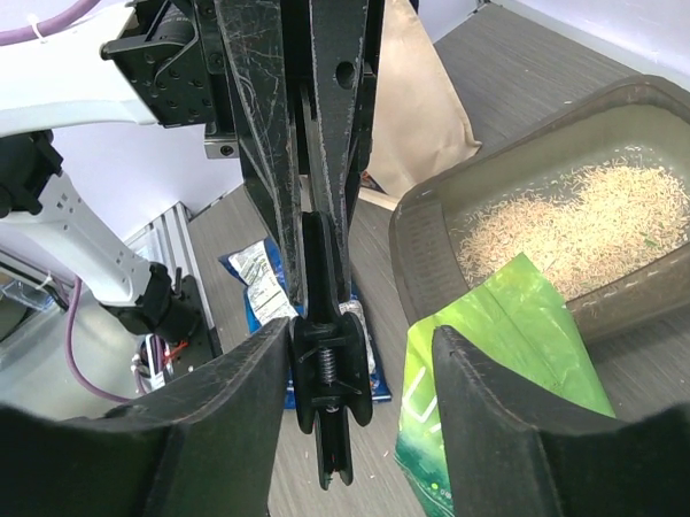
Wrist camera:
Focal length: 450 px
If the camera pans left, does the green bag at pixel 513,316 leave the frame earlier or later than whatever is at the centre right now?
Earlier.
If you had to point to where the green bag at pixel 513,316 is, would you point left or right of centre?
Right.
